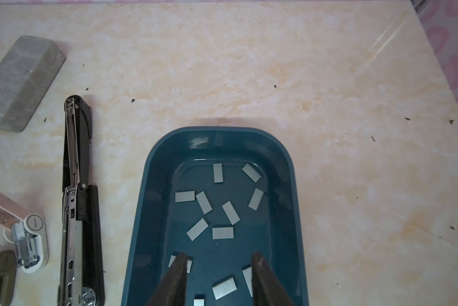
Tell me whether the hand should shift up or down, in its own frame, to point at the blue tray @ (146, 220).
Down
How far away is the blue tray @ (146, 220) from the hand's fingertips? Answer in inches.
Around 4.8 inches
